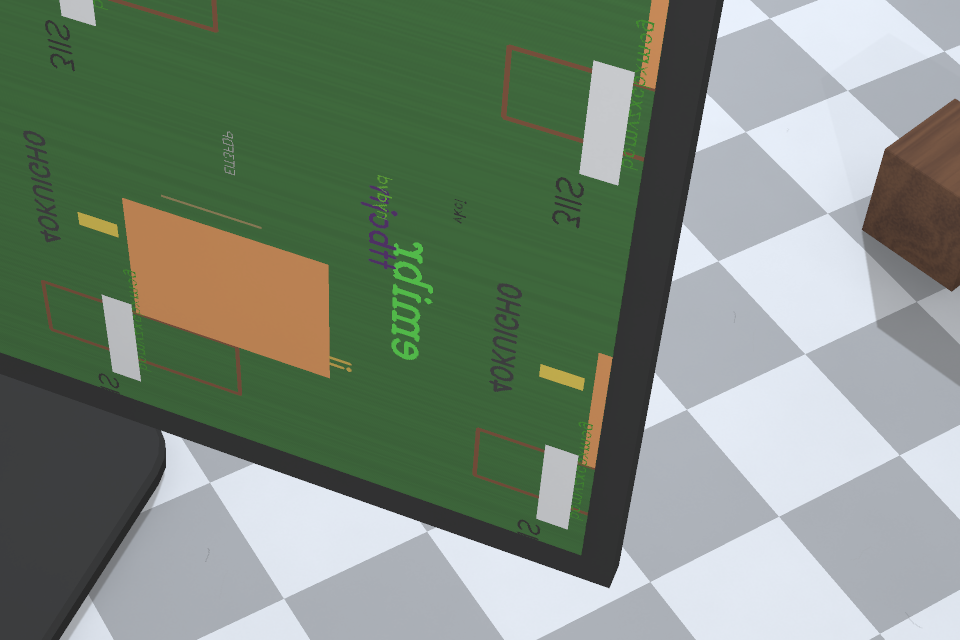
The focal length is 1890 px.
proximity winner the surface at (755,472) vs the surface at (160,288): The surface at (160,288).
the surface at (478,537) vs the surface at (951,104) nearer camera: The surface at (478,537).
the surface at (104,424) distance from the surface at (34,465): 0.03 m.
depth at the surface at (104,424): 0.69 m.
the surface at (478,537) to the surface at (160,288) dist: 0.11 m.
